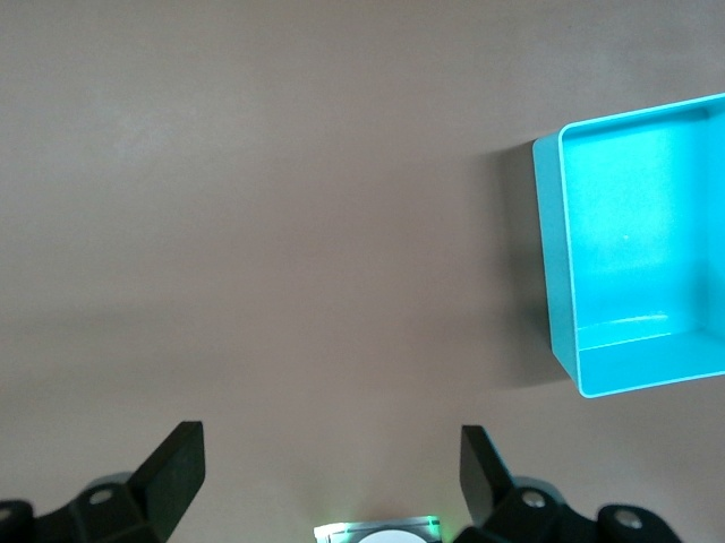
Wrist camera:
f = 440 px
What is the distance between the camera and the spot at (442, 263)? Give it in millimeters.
About 589 millimeters.
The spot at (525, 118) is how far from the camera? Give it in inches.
About 21.6 inches.
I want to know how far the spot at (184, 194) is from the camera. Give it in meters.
About 0.564 meters.
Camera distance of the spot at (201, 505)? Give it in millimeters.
About 672 millimeters.
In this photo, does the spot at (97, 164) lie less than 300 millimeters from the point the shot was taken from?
No.
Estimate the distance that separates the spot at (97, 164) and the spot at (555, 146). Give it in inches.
About 21.8 inches.
